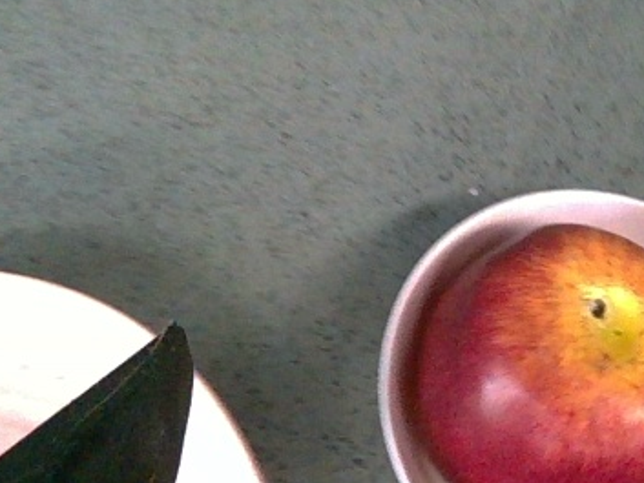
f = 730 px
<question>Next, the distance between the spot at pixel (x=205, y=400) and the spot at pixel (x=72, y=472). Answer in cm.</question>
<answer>They're about 13.6 cm apart.</answer>
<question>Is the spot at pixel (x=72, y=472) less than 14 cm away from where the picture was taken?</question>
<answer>Yes.</answer>
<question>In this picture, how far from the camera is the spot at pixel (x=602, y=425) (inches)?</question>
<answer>Depth: 6.6 in.</answer>
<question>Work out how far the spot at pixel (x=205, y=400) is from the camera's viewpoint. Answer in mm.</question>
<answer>Roughly 211 mm from the viewpoint.</answer>
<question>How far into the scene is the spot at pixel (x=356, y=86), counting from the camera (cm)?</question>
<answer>Around 30.4 cm.</answer>
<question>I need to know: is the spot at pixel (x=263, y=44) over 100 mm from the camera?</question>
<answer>Yes.</answer>
